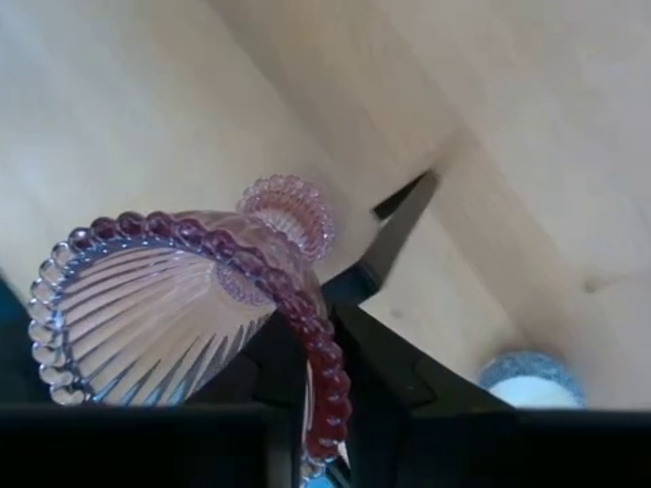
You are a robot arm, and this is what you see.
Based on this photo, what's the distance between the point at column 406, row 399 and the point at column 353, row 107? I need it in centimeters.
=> About 25.7cm apart.
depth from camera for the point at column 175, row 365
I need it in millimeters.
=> It's about 117mm away.
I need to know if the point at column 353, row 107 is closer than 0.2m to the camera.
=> nope
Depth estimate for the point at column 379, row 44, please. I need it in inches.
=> Around 10.9in.
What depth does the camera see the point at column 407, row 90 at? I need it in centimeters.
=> It's 28.0cm away.
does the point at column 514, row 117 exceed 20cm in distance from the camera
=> yep
